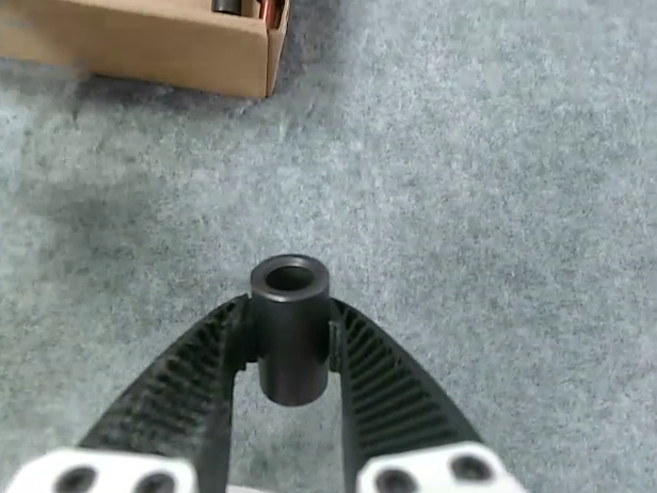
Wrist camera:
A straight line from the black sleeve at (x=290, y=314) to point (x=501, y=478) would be 6.0 centimetres long.
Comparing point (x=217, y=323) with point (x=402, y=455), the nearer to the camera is point (x=402, y=455).
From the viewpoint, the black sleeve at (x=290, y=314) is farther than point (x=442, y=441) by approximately 3.3 centimetres.
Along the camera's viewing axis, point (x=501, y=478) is 7.7 centimetres out.
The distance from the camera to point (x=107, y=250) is 26.7 centimetres.
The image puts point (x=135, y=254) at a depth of 26.8 centimetres.
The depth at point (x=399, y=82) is 30.7 centimetres.
